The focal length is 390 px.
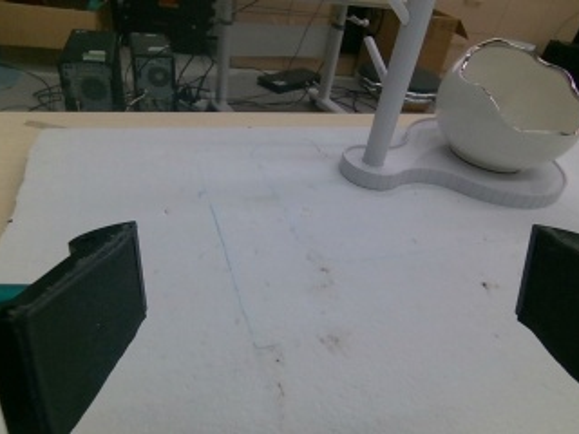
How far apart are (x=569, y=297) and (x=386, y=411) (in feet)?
0.456

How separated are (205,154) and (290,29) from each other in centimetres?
173.7

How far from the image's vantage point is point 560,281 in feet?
0.260

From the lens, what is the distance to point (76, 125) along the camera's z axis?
1.312ft

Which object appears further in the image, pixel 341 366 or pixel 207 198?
pixel 207 198

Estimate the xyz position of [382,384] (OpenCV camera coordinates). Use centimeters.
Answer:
(4.8, 8.7, 20.2)

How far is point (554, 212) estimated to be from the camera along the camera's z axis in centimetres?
36.9

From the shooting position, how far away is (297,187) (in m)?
0.337

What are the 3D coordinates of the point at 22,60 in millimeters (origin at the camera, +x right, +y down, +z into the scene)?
(-1448, -850, 2123)

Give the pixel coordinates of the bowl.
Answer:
[511,109]

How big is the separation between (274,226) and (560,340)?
0.222 m

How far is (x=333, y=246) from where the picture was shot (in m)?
0.283

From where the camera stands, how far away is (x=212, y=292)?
234 mm

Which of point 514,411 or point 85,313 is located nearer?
point 85,313

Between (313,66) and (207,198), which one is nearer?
(207,198)

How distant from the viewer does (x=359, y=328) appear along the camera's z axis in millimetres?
229

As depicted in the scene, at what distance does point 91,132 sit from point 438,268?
0.320m

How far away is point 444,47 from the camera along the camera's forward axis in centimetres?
212.6
